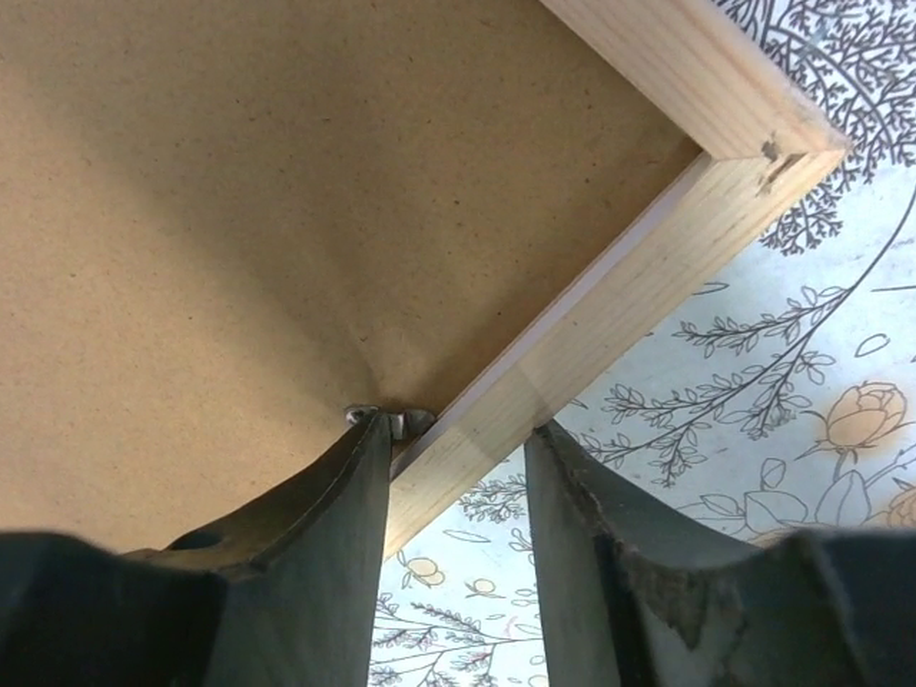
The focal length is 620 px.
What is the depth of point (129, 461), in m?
0.173
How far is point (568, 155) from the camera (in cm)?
11.6
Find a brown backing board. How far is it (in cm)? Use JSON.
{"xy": [225, 215], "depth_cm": 13.0}
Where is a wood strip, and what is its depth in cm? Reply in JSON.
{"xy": [726, 199], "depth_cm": 11.0}
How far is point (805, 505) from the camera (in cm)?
15.9
